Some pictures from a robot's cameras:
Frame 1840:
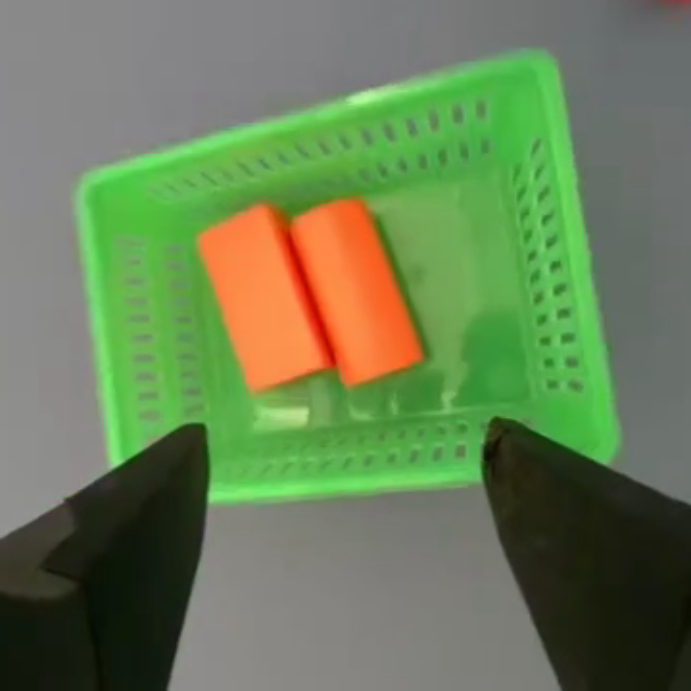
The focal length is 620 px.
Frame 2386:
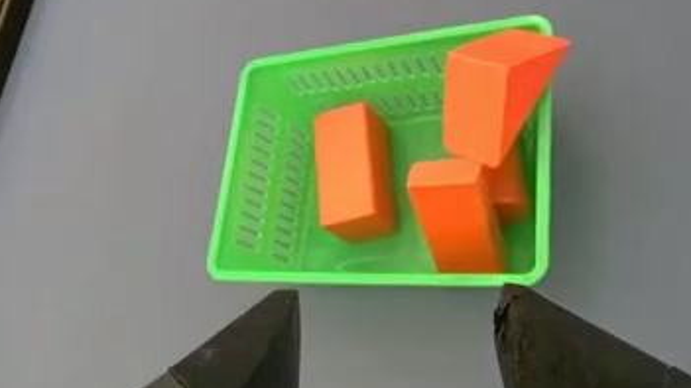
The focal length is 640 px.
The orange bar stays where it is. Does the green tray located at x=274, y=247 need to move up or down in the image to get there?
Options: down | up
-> up
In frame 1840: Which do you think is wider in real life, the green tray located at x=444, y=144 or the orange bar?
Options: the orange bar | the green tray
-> the green tray
